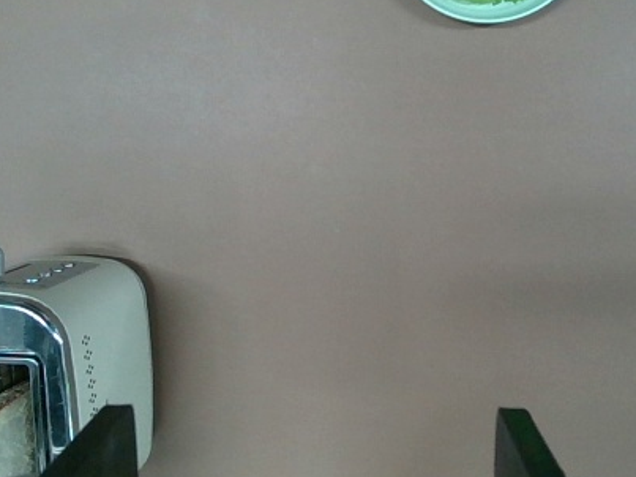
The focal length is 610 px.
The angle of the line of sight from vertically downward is 12°.
